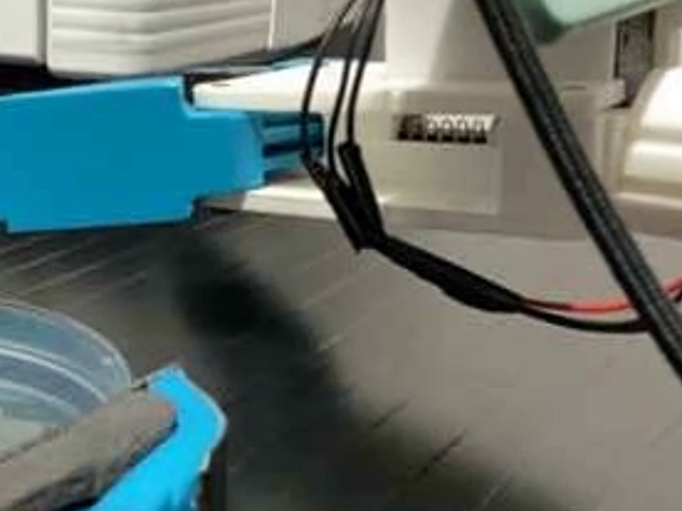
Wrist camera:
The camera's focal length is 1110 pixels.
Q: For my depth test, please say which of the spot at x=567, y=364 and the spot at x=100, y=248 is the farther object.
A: spot at x=100, y=248
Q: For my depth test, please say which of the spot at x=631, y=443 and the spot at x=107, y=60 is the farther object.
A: spot at x=107, y=60
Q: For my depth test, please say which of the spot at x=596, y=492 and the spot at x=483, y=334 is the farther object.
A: spot at x=483, y=334
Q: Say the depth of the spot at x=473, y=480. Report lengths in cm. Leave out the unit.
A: 23.1
